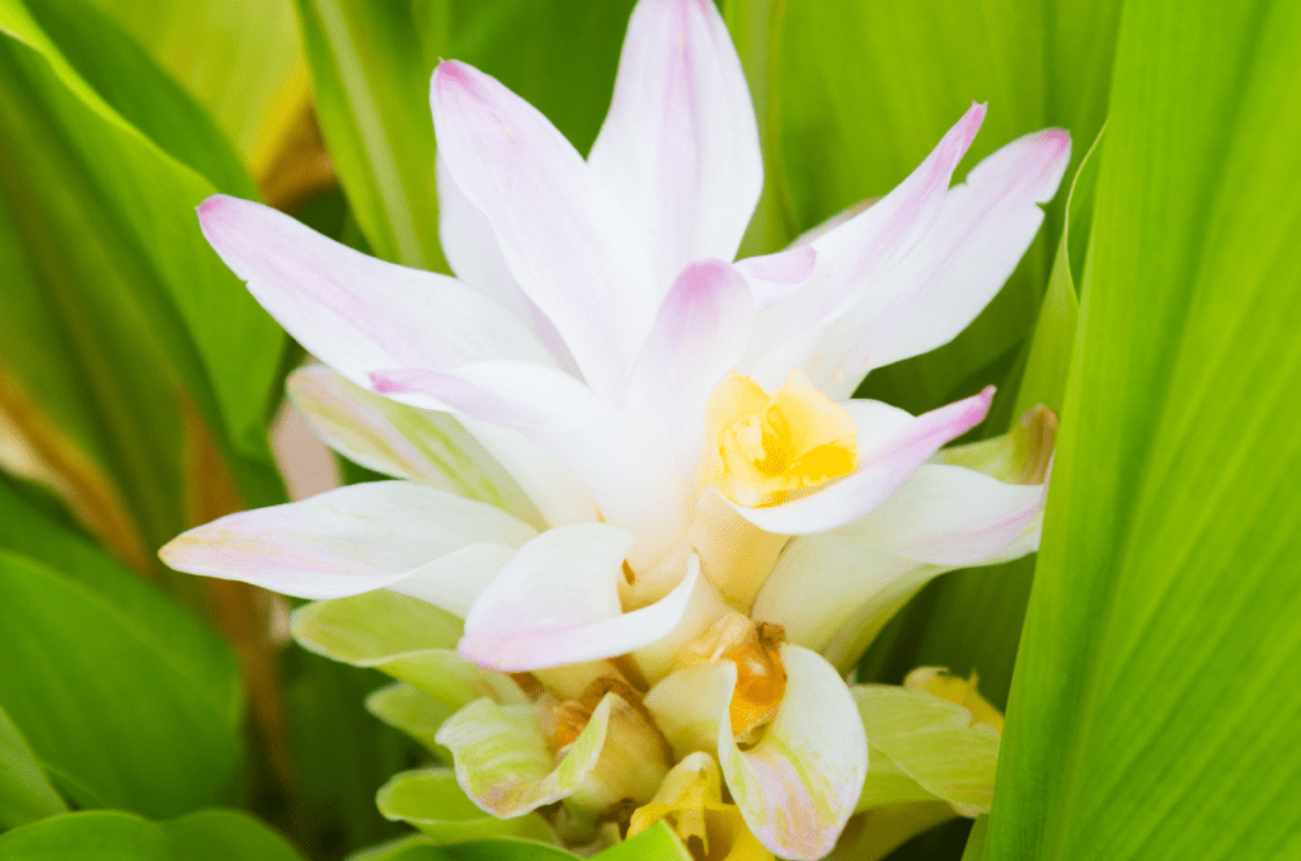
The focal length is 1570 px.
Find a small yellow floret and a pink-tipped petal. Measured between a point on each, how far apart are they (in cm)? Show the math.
Small yellow floret: pixel (776, 440), depth ≈ 17.7 cm
Pink-tipped petal: pixel (341, 539), depth ≈ 18.6 cm
Gap across the image ≈ 5.2 cm
Depth gap = 18.6 - 17.7 = 0.9 cm
Total distance = √(gap across the image² + depth gap²) = √(5.2² + 0.9²) = 5.3 cm
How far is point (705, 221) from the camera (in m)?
0.199
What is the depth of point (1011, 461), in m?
0.196
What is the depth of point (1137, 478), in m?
0.154
